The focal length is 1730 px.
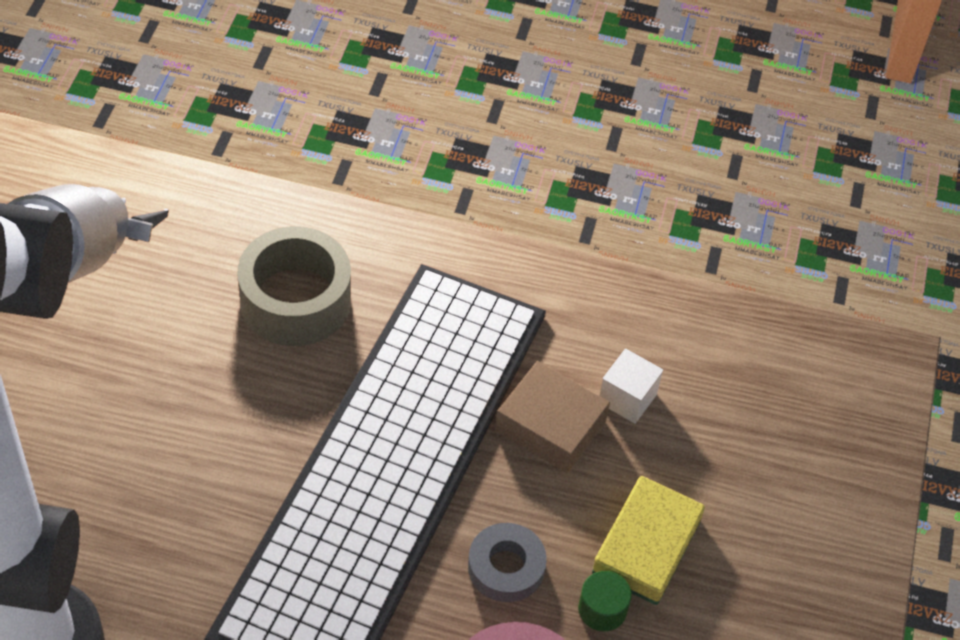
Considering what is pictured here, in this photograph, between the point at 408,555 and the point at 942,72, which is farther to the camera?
the point at 942,72

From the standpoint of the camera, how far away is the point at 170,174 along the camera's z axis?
1723 millimetres

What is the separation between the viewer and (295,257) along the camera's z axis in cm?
164.7

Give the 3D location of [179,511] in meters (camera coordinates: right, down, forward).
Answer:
(-0.261, 0.166, 1.500)

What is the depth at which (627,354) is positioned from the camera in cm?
157.6

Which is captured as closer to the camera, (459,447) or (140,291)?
(459,447)

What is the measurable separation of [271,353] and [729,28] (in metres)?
1.495

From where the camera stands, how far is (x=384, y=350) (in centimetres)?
159.2

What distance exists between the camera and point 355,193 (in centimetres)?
261.3

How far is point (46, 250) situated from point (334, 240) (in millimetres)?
471

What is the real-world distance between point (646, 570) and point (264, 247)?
46.8 centimetres

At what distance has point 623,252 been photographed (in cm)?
257.5

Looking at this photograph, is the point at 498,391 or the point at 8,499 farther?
the point at 498,391

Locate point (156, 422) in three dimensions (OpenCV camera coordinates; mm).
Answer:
(-291, 92, 1552)

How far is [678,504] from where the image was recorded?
1.502 meters

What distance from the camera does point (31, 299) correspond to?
118.4 cm

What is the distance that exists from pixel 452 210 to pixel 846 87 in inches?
27.56
